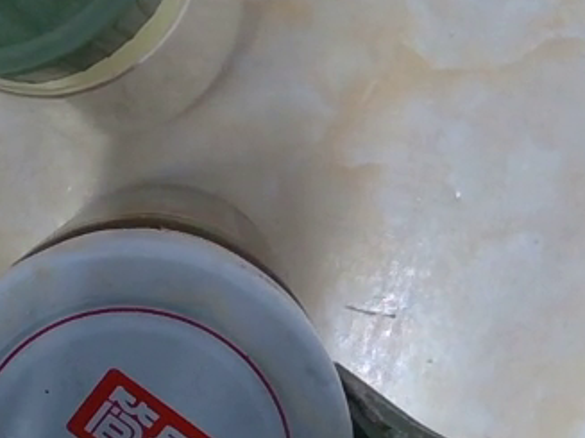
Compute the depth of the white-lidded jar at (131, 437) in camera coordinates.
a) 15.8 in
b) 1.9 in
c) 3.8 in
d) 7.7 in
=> c) 3.8 in
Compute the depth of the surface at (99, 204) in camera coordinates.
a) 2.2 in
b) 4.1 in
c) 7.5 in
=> c) 7.5 in
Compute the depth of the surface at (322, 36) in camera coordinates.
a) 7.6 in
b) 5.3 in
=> a) 7.6 in
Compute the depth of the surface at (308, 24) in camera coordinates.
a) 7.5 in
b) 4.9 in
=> a) 7.5 in
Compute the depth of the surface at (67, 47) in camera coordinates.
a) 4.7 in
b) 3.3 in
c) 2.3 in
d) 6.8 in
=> b) 3.3 in
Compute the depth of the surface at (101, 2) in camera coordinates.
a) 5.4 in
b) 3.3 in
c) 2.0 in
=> b) 3.3 in
